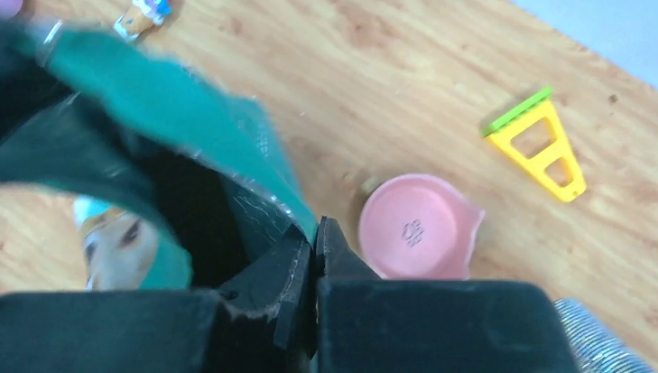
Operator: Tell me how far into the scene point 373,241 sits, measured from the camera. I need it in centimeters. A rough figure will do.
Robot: roughly 44 centimeters
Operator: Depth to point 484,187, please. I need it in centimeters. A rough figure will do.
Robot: roughly 48 centimeters
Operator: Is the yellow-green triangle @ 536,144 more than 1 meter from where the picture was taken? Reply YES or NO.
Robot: NO
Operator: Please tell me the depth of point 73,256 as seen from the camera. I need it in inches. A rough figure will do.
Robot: roughly 18 inches
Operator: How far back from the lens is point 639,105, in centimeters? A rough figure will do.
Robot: roughly 51 centimeters
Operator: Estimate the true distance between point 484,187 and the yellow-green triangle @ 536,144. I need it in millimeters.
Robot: roughly 92 millimeters
